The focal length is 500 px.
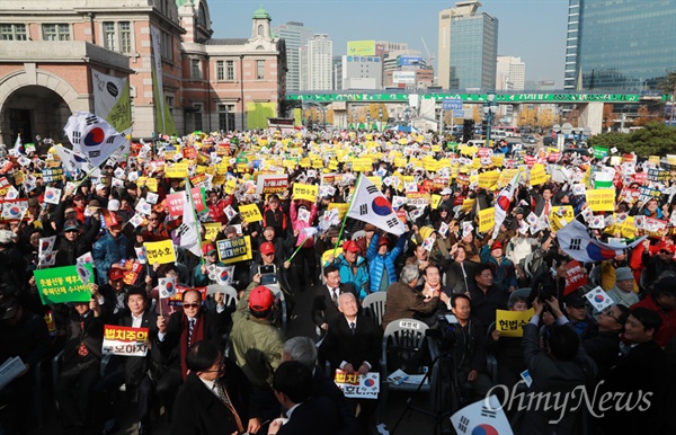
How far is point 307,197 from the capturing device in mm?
9734

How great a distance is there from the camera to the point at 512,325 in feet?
16.8

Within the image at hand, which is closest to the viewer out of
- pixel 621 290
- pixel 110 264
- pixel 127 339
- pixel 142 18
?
pixel 127 339

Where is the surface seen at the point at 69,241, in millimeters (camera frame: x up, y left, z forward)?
(-368, 4083, 7527)

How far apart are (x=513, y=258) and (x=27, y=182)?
34.7 feet

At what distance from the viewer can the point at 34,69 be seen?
2464 cm

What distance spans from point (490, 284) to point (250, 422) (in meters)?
3.46

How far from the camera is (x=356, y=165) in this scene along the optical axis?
15.6m

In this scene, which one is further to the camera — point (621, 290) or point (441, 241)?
point (441, 241)

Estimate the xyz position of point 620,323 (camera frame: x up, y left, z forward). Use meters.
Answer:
(-0.98, -2.60, 4.57)

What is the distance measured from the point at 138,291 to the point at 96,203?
4143 millimetres

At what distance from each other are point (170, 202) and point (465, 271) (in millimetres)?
5280

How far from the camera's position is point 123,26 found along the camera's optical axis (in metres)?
39.3

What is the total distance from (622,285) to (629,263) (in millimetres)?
1857

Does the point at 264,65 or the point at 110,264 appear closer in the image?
the point at 110,264

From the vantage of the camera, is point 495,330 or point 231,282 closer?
point 495,330

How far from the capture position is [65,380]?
4910 millimetres

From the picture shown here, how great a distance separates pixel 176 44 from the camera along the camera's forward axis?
47.8m

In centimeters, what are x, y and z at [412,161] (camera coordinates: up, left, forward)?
(200, -268, 1775)

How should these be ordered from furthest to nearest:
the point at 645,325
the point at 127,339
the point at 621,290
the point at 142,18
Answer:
the point at 142,18 > the point at 621,290 > the point at 127,339 > the point at 645,325

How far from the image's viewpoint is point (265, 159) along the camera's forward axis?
17281mm

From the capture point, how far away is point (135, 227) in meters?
9.20

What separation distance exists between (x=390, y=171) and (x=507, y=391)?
13.9m
